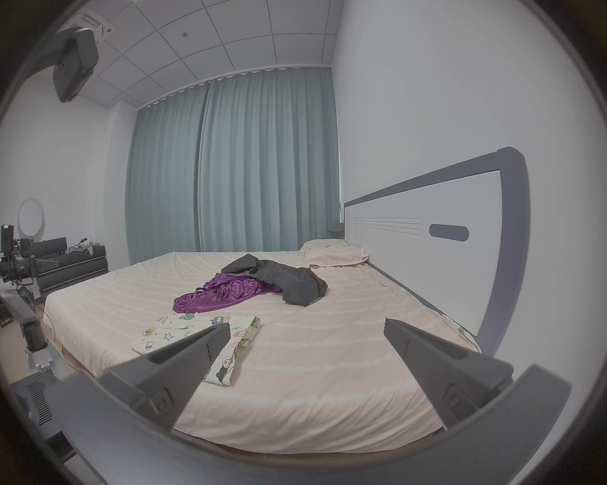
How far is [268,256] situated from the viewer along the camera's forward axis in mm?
1384

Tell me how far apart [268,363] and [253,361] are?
3.6 centimetres

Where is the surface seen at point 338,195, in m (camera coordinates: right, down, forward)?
(0.414, -0.561, 1.870)

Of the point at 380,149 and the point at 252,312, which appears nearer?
the point at 252,312

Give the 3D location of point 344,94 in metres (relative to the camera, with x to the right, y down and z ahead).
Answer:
(0.418, -1.512, 1.281)

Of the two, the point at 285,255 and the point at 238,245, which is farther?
the point at 238,245

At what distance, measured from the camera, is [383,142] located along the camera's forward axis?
0.715 metres

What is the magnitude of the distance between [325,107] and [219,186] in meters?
1.664

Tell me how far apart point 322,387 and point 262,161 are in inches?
79.93

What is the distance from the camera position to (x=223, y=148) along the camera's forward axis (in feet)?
5.704

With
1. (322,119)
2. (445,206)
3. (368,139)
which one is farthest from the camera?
(322,119)

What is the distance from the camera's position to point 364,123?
93.3 centimetres

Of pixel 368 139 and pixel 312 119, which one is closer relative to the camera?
pixel 368 139

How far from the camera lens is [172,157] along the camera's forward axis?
172.5cm

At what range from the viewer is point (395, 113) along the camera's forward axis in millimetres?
558

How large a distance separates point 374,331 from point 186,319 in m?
0.559

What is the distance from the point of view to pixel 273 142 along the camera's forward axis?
173.6 centimetres

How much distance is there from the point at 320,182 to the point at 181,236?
1.906 meters

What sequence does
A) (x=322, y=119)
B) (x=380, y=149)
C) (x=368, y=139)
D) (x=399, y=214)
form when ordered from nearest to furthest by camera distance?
(x=399, y=214)
(x=380, y=149)
(x=368, y=139)
(x=322, y=119)

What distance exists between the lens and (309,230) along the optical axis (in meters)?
1.967

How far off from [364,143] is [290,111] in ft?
4.304

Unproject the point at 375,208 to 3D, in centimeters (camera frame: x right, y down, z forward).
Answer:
(42.1, -19.9, 89.6)

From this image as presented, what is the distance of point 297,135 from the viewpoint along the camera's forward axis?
1.752 meters
